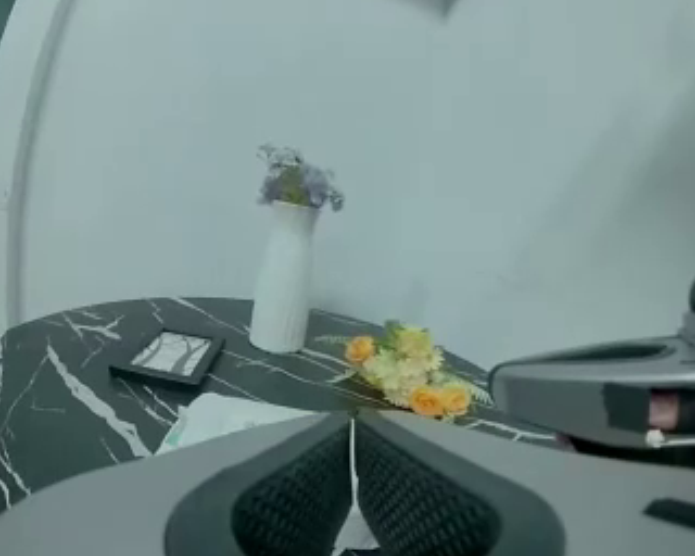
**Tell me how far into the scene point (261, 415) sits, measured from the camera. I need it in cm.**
It's roughly 27.1 cm from the lens.

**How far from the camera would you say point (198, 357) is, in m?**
0.426 m from the camera.

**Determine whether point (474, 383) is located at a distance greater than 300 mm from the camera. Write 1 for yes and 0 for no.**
1

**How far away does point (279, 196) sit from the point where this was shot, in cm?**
49.6 cm, roughly.

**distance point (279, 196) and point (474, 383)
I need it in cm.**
Just about 44.7 cm.

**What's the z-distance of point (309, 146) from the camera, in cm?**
The camera is 74.7 cm from point (309, 146).

